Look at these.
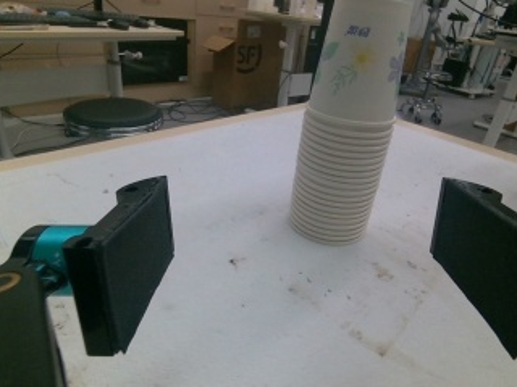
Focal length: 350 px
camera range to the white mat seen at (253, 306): 0.8ft
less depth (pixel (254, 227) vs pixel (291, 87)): pixel (254, 227)
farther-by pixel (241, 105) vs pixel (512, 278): 8.5ft
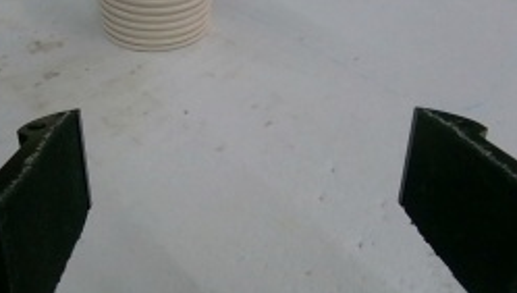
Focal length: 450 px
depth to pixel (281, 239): 0.6ft
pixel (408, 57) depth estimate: 1.0ft
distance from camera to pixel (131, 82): 0.8ft
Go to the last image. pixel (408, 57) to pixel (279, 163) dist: 0.4ft
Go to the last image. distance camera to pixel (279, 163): 0.7ft
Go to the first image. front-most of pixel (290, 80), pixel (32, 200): pixel (32, 200)
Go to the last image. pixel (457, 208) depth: 0.3ft
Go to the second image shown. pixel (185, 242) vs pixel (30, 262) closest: pixel (30, 262)
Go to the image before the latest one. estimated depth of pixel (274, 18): 7.0ft
